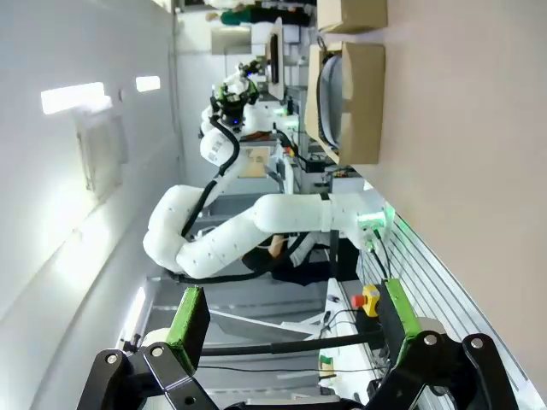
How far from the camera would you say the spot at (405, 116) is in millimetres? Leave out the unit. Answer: 473
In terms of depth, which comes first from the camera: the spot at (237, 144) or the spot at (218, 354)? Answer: spot at (218, 354)
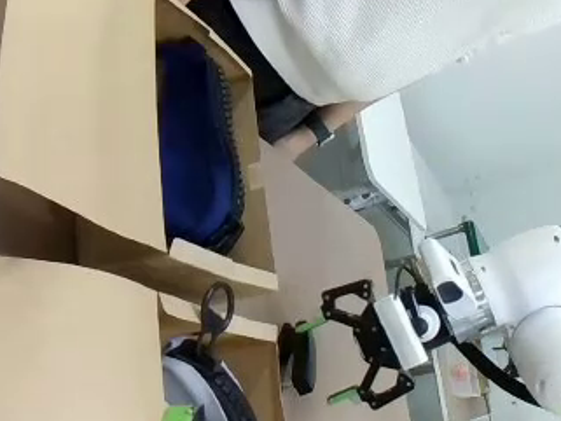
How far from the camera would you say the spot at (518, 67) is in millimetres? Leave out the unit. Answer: 2978
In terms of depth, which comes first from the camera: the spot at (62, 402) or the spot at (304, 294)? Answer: spot at (62, 402)
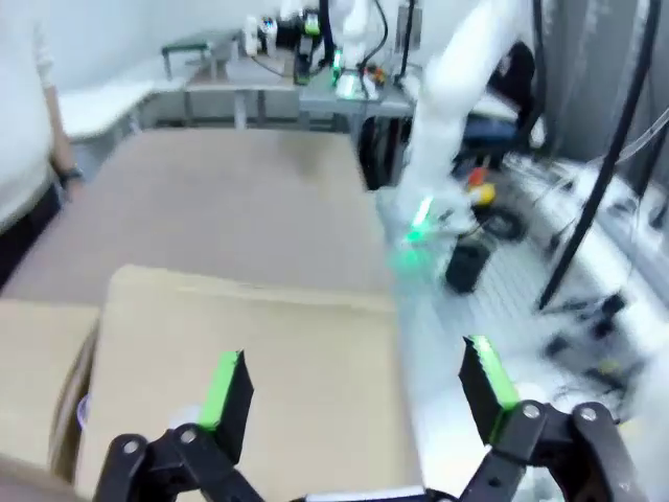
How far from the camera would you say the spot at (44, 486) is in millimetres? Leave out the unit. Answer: 228
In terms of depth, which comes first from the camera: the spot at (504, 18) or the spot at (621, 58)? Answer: spot at (504, 18)
